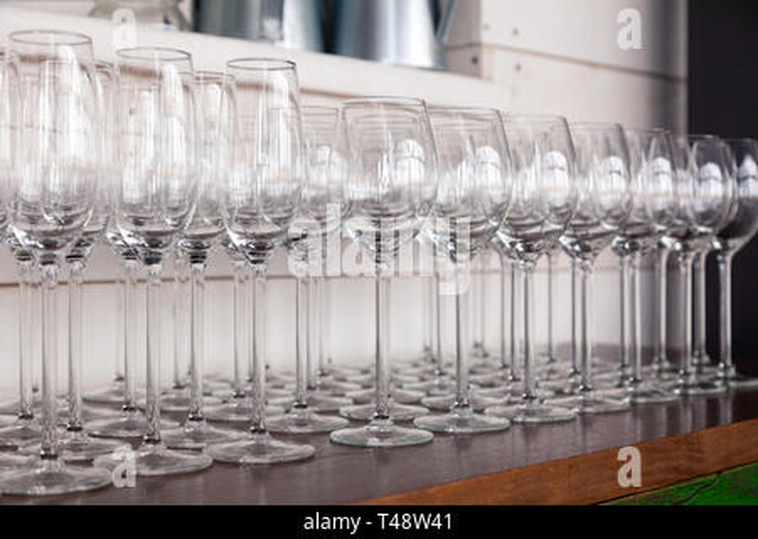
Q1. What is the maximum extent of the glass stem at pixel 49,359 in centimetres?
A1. Probably 10.3 centimetres.

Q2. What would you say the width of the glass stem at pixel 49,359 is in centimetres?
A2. 0.7 centimetres or so.

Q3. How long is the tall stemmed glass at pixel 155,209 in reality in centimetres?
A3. Probably 22.9 centimetres.

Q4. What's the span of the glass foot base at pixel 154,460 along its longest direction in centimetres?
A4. around 6.2 centimetres

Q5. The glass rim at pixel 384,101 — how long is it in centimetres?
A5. It comes to about 5.0 centimetres.

